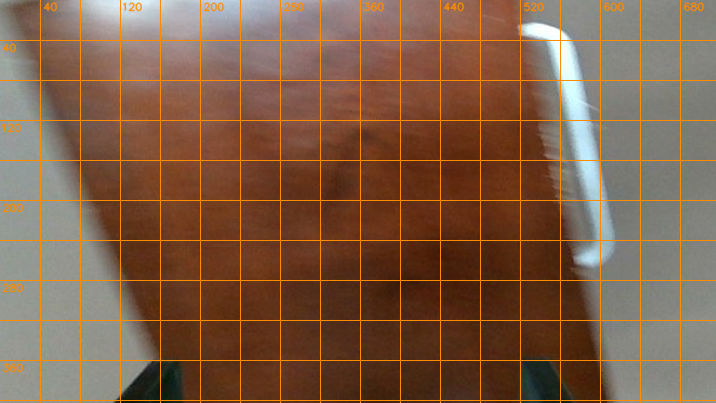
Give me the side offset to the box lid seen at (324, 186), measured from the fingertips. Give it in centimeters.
left 2.4
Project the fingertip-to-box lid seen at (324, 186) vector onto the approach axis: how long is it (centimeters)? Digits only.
15.5
